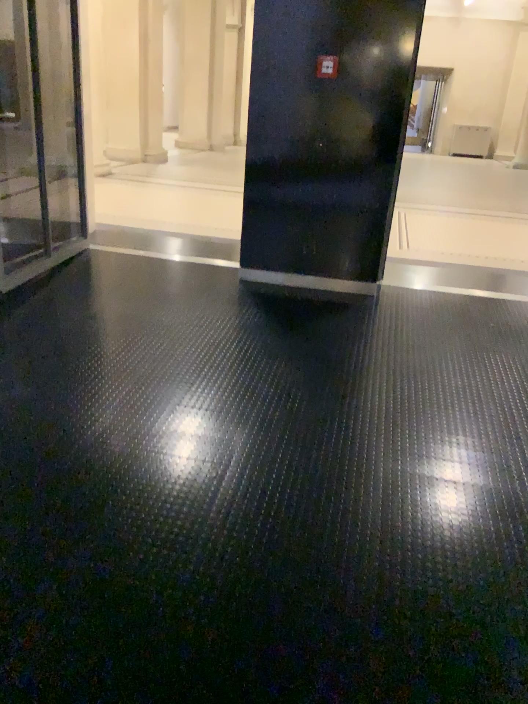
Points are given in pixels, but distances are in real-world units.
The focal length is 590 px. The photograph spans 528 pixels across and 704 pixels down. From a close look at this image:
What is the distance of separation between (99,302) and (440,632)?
113 inches

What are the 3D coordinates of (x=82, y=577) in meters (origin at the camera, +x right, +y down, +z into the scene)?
(-0.56, 0.72, 1.80)

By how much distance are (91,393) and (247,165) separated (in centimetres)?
208

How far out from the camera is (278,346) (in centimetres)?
338

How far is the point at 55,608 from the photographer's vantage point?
1.70 metres

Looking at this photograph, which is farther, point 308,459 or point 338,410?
point 338,410

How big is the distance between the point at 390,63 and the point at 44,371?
282 cm

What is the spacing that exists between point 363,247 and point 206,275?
46.6 inches

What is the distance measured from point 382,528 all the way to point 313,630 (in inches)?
20.1

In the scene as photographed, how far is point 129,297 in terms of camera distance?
394cm

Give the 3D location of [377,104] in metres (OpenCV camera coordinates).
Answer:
(0.75, -1.57, 3.83)

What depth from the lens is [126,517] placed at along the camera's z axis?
206cm

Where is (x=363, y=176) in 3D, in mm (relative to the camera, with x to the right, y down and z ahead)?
(685, -1153, 4008)

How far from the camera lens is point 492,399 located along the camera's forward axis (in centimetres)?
296

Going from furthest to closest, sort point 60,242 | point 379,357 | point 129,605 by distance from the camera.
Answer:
1. point 60,242
2. point 379,357
3. point 129,605

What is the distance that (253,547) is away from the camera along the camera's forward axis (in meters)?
1.95

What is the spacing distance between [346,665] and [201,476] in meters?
0.91

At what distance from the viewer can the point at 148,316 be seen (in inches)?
144

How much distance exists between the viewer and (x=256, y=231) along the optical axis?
4.28 m

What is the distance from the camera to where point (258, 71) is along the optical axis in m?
3.87

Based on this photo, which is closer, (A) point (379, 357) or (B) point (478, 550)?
(B) point (478, 550)

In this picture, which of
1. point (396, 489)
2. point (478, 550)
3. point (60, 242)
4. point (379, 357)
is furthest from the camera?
point (60, 242)

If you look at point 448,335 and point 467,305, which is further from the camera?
point 467,305
